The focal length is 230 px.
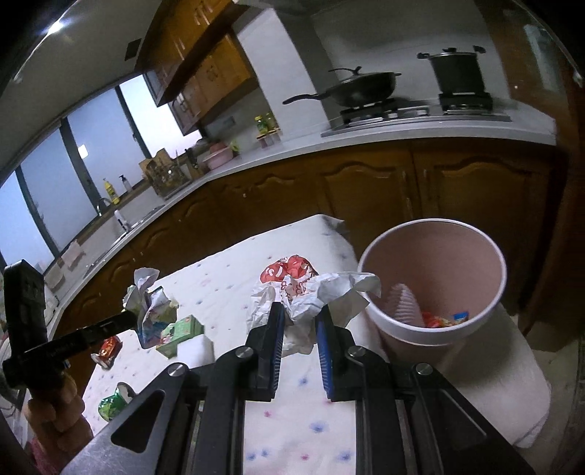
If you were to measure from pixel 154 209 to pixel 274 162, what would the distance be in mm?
1164

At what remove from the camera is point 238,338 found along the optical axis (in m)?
0.30

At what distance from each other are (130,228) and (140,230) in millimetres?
336

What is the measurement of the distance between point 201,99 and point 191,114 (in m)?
0.27

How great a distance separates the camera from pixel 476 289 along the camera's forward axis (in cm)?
26.5

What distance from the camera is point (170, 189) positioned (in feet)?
5.23

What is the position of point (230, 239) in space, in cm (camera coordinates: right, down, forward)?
(-49.1, -8.6, 162.0)

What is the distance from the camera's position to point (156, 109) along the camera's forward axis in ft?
5.09

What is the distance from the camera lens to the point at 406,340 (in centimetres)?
20.7

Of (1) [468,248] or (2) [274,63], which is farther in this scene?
(2) [274,63]

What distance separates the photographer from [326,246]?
0.40m

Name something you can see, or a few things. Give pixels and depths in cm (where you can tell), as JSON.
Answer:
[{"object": "crumpled white-and-red wrapper", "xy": [304, 289], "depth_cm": 12.5}, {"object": "red wrapper", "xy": [109, 348]}, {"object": "pink trash bin", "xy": [438, 255], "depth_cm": 32.5}]

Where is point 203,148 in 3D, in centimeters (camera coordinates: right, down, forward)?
(-86.6, -94.9, 180.0)

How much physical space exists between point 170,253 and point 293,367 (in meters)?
1.39

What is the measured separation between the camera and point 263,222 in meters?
1.33

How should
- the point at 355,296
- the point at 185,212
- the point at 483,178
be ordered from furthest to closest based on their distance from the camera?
the point at 185,212 > the point at 483,178 > the point at 355,296

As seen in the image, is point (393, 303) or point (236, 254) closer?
point (393, 303)

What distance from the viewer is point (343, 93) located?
2.400ft
